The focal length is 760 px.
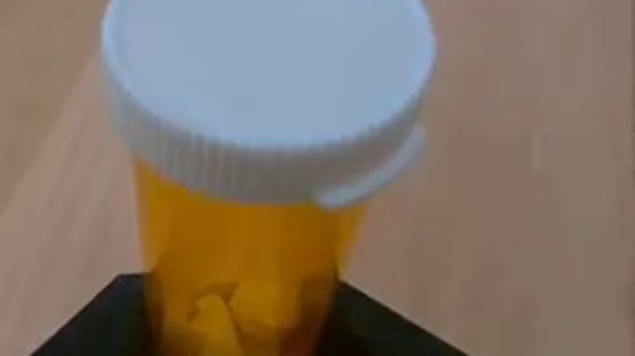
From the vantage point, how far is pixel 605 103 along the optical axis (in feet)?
0.686

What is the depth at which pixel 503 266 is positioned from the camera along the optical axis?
0.581 ft

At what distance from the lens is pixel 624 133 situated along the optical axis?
20.4cm

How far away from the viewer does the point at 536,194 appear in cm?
19.0

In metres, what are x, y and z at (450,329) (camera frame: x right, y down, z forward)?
(0.026, 0.032, 0.166)

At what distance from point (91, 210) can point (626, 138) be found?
0.131 meters

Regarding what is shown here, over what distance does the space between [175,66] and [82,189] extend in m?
0.129

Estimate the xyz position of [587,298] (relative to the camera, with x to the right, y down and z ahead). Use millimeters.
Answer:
(55, 26, 175)

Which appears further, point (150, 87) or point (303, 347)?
point (303, 347)

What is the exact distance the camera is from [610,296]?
17.6 cm

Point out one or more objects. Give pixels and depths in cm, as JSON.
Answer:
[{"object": "orange medicine bottle", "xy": [247, 308], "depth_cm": 7.7}]

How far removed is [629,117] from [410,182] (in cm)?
6.0

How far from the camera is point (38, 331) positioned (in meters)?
0.153

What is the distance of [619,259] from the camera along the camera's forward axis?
0.596ft

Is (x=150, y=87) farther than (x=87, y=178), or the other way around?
(x=87, y=178)

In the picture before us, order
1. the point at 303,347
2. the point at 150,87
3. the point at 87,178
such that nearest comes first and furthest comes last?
the point at 150,87, the point at 303,347, the point at 87,178

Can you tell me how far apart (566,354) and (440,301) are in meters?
0.026

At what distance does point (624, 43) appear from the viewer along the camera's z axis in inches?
8.80
